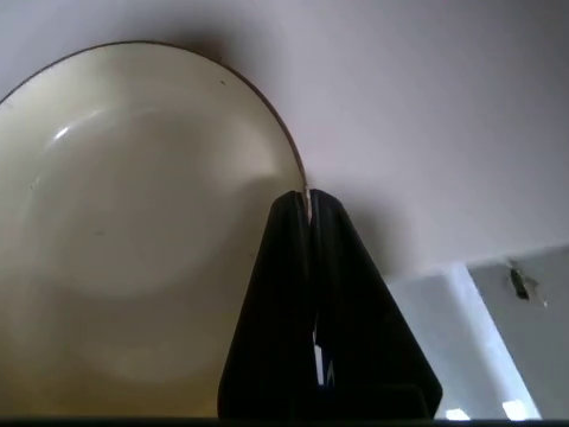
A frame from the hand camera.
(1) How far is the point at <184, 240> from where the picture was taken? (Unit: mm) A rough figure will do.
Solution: About 169 mm
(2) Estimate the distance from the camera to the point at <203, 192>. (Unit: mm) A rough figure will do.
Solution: About 167 mm
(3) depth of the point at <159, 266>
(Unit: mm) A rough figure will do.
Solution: About 170 mm
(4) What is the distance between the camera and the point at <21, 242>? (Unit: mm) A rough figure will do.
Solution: About 173 mm
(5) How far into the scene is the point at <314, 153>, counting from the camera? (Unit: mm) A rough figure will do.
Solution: About 162 mm
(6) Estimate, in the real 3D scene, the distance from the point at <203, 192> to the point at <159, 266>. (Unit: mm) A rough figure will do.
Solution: About 38 mm
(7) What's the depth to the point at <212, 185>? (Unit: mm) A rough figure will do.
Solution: About 166 mm
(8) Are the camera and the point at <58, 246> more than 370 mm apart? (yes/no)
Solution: No
